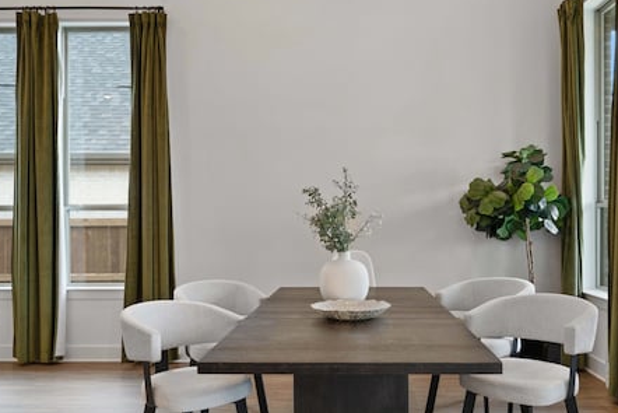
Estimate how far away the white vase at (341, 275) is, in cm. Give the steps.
Endpoints: (319, 275), (369, 275)
True size ≈ 24.0 cm
Size in pixels = 369 - 319 = 50 px
Focal length ≈ 650 px
Depth = focal length · true size / size in pixels = 650 · 24.0 / 50 = 312.0 cm
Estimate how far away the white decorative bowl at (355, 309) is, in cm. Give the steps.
Endpoints: (310, 306), (390, 306)
True size ≈ 35.1 cm
Size in pixels = 390 - 310 = 80 px
Depth = focal length · true size / size in pixels = 650 · 35.1 / 80 = 285.2 cm
